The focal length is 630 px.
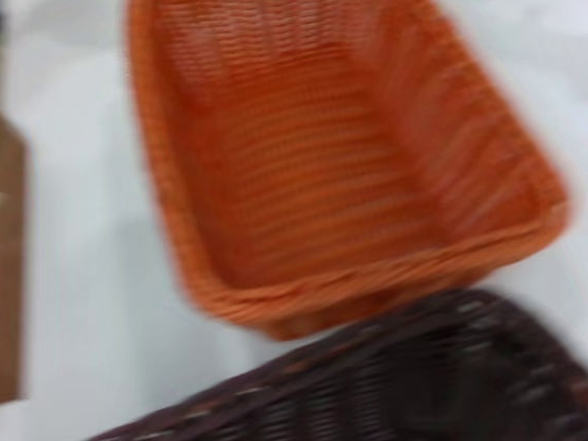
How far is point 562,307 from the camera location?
1.246 feet

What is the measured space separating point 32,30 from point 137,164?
0.20 metres

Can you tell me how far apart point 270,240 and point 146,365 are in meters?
0.11

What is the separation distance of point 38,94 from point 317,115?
0.742 feet

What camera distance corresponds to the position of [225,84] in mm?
495

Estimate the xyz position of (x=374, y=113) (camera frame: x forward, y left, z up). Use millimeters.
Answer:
(473, -61, 80)

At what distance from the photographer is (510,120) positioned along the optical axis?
0.35m

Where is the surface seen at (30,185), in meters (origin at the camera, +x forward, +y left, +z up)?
(0.453, 0.186, 0.025)

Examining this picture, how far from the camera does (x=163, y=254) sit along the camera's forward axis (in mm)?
411

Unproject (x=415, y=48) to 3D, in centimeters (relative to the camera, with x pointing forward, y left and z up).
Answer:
(42.9, -8.2, 11.6)

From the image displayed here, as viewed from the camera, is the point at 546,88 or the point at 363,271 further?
the point at 546,88

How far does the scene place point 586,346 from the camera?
364 millimetres

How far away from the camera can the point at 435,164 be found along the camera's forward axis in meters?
0.41

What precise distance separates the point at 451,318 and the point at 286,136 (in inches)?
8.73

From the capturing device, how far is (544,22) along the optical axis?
54.9 cm

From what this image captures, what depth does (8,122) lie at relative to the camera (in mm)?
492

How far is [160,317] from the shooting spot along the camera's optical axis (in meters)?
0.38

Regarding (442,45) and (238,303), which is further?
(442,45)

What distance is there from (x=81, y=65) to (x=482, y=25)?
1.120 feet

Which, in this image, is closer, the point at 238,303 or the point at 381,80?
the point at 238,303

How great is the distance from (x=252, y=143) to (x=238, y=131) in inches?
0.64
